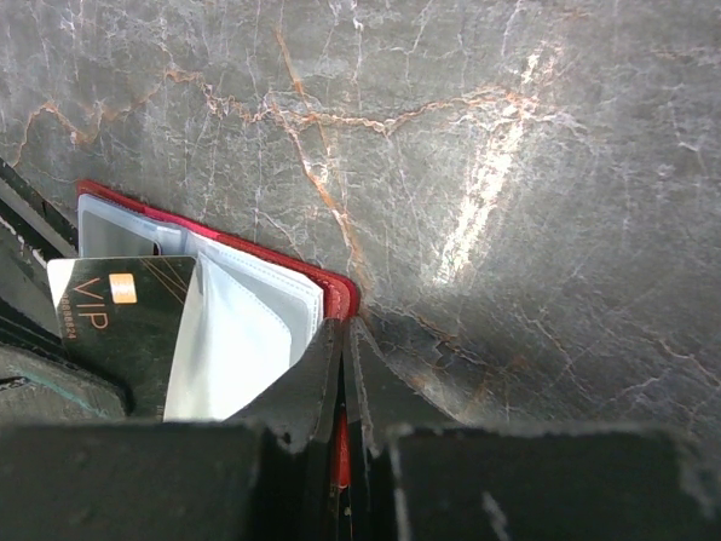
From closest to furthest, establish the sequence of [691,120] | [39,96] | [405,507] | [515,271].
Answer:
[405,507] < [691,120] < [515,271] < [39,96]

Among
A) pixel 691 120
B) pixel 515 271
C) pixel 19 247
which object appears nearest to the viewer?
pixel 691 120

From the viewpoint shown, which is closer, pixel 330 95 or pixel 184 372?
pixel 330 95

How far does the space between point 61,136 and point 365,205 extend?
0.178 m

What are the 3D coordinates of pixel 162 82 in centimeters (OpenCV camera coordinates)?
(-7.2, -6.8, 18.6)

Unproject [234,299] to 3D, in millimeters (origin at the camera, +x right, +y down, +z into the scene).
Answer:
(-42, 10, 175)

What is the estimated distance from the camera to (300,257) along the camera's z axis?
0.161 m

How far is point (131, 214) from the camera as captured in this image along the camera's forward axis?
204mm

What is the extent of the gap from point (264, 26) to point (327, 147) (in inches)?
1.66

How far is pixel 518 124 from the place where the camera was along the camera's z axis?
0.376 feet

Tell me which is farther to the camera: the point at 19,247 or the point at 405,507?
the point at 19,247

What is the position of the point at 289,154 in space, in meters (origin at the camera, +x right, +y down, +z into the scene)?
(-0.021, -0.035, 0.156)

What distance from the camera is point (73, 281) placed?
0.182 meters

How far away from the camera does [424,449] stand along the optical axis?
3.3 cm

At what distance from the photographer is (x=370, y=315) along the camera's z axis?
149 mm

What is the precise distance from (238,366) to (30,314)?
0.193 m

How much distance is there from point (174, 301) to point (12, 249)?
17.8cm

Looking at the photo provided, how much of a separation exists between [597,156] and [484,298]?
40 mm

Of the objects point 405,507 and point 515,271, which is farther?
point 515,271

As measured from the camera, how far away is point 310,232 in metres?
0.157

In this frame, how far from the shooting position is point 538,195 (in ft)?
0.376

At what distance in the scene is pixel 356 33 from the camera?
13.4 centimetres

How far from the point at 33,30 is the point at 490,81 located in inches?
9.01
